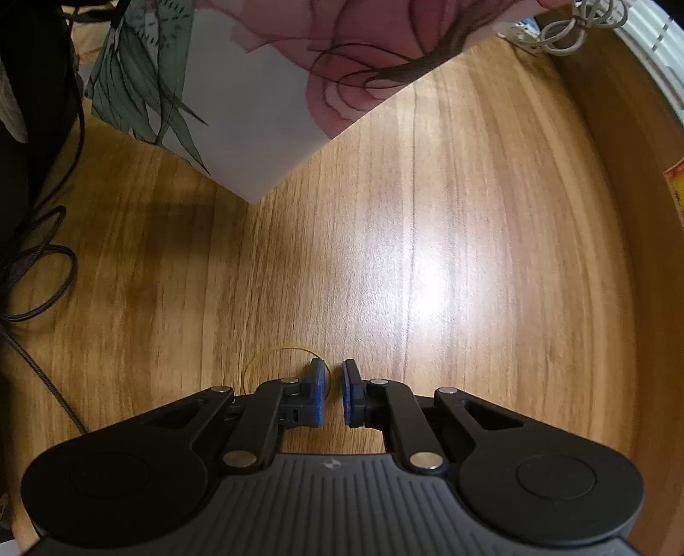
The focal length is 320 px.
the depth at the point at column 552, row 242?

About 7.4 inches

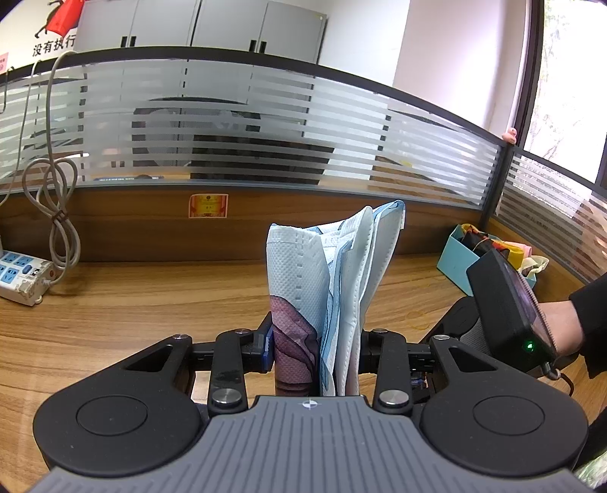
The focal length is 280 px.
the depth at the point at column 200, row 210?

About 16.7 inches

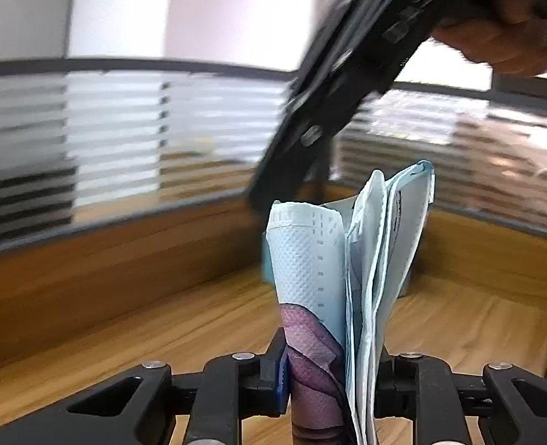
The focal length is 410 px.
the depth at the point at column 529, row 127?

About 23.4 inches

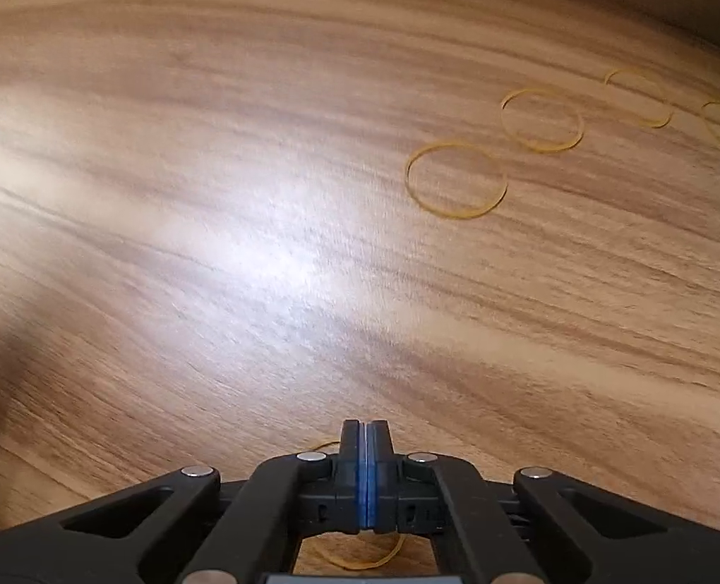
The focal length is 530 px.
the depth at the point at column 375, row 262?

About 9.0 inches

